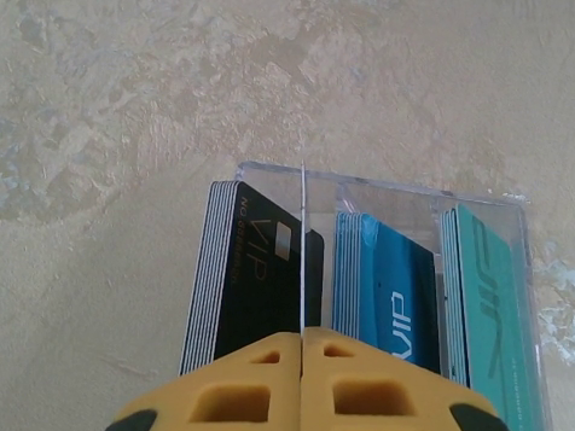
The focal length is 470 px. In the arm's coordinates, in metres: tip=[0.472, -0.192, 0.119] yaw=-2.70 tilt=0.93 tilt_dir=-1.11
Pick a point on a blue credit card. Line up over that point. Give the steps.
Blue credit card: at (384, 307)
Going straight down, the gripper lands at: (304, 384)
Offset right in the picture ~ 0.026 m
Offset up in the picture ~ 0.019 m
Picture right, in the arm's axes = (cos(yaw), sin(yaw)) = (cos(-2.70), sin(-2.70)) = (-0.904, -0.427)
Picture up, in the arm's axes = (-sin(yaw), cos(yaw)) = (0.427, -0.904)
Move = offset right * picture right + offset up * picture up = 0.026 * (-0.904, -0.427) + 0.019 * (0.427, -0.904) = (-0.015, -0.028) m
Target = tip + move = (0.472, -0.192) + (-0.015, -0.028) = (0.457, -0.220) m
Length of the move = sqrt((-0.015)**2 + (-0.028)**2) = 0.032 m
Lined up before moving (within 0.02 m)? 0.032 >= 0.02, so no
